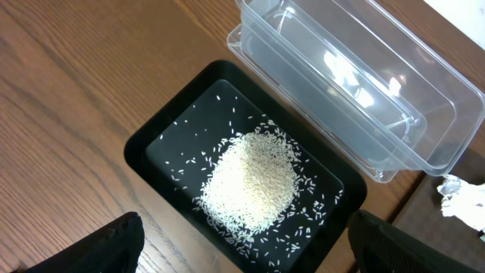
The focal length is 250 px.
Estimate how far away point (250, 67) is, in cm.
37.6
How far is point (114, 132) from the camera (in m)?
0.33
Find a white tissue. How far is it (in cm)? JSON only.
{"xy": [464, 199], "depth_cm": 34.3}
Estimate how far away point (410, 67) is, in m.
0.34
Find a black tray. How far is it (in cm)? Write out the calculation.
Position in the image: (191, 137)
Endpoints: (169, 102), (329, 249)
Size in pixels = sqrt((329 - 169)**2 + (249 - 102)**2) = 217 px
Real size ~ 28.7 cm
Depth = focal length * real size / size in pixels = 250 * 28.7 / 217 = 33.1 cm
